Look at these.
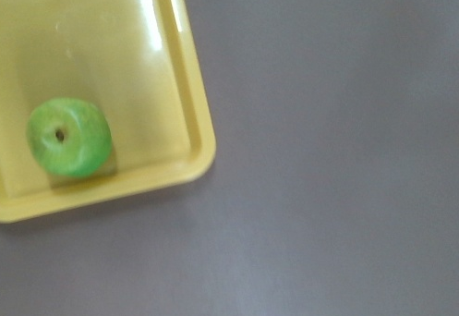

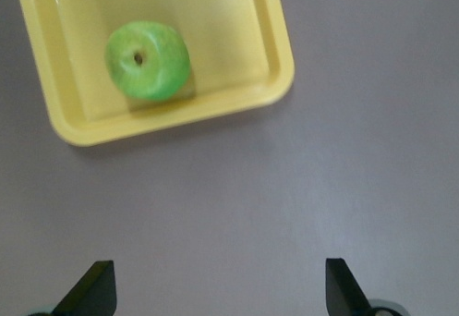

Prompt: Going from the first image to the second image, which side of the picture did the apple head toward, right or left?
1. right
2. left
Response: 1.

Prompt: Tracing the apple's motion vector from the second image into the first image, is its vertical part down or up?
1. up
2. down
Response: 2.

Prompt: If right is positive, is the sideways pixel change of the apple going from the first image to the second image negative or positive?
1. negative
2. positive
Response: 2.

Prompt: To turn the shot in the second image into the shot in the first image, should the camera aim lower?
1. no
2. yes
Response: 1.

